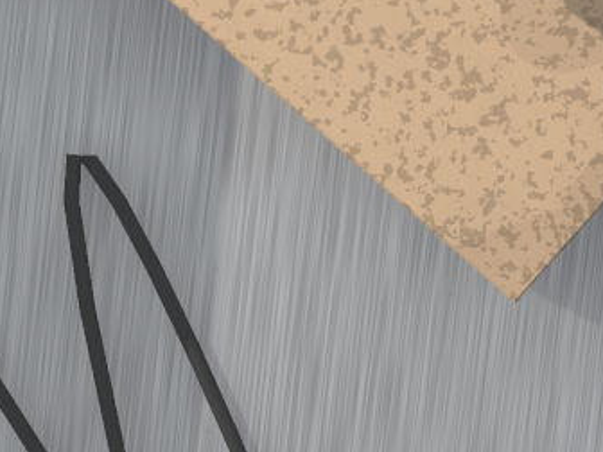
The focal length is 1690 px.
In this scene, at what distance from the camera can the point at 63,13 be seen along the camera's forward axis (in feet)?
1.72

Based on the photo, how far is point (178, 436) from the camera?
1.759 feet

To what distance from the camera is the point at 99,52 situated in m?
0.53

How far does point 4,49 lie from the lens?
52.6cm

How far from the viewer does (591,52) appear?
45.8 cm

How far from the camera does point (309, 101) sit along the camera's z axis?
464 millimetres

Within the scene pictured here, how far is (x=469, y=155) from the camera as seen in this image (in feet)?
1.52

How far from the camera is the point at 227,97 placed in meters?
0.52

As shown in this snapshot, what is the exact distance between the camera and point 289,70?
1.519 ft
